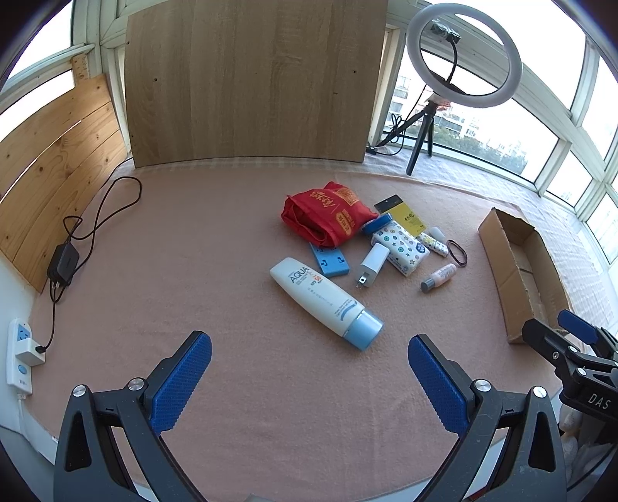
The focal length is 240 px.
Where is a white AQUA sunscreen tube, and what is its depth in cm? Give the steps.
Location: (324, 301)
Endpoints: (313, 316), (336, 285)
Size in pixels = √((336 − 313)² + (316 − 285)²) = 39 px
Real size ≈ 4.4 cm
Depth = focal length × real size ÷ size in pixels = 240 × 4.4 ÷ 39 = 27.1 cm
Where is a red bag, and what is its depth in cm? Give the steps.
Location: (328, 216)
Endpoints: (301, 192), (352, 237)
Size in pixels = √((352 − 301)² + (237 − 192)²) = 68 px
Real size ≈ 9.8 cm
Depth = focal length × real size ÷ size in pixels = 240 × 9.8 ÷ 68 = 34.6 cm
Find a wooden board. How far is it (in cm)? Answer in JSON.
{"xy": [250, 81], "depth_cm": 35.5}
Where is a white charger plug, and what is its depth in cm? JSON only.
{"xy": [372, 264], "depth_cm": 28.1}
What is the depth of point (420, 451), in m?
0.179
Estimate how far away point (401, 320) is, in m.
0.279
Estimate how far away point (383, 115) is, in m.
0.489
